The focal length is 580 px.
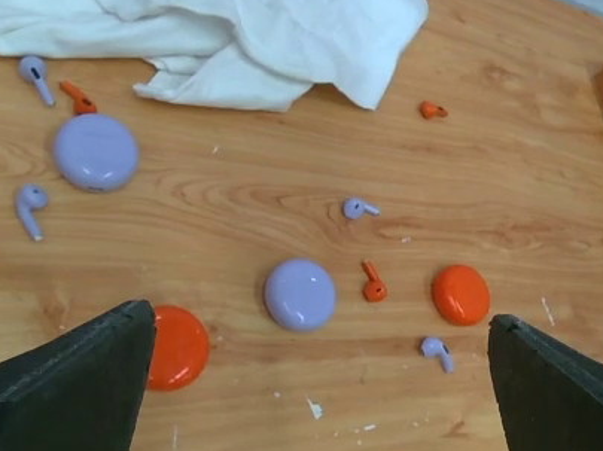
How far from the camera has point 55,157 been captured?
346 mm

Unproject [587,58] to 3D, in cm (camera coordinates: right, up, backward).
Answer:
(35.5, 20.7, -71.4)

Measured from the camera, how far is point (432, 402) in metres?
0.41

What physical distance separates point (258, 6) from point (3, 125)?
0.19 m

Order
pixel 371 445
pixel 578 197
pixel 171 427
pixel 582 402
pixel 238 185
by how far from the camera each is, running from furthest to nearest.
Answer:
pixel 578 197 > pixel 238 185 > pixel 371 445 > pixel 171 427 > pixel 582 402

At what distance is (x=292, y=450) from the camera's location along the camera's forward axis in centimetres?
35.5

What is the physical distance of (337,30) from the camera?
0.49 metres

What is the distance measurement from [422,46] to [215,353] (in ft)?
1.22

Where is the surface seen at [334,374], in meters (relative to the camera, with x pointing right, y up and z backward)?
(0.022, -0.100, -0.389)

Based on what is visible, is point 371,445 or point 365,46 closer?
point 371,445

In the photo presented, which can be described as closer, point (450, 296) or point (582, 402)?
point (582, 402)

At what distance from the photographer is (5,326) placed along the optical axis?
0.31 meters

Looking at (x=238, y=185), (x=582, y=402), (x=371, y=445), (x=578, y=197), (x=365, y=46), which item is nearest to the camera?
(x=582, y=402)

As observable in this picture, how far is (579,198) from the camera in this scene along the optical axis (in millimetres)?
595

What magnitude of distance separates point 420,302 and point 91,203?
0.812 feet

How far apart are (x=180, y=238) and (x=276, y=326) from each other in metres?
0.08

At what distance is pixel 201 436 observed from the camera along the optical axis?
335 millimetres

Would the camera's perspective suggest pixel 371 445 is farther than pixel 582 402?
Yes

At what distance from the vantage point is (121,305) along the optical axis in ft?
0.46

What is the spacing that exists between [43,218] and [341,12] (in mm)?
299

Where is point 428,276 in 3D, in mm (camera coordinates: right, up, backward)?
(101, -40, -460)

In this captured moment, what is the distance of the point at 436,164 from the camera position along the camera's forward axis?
515 millimetres

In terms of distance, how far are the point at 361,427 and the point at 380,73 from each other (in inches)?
11.68
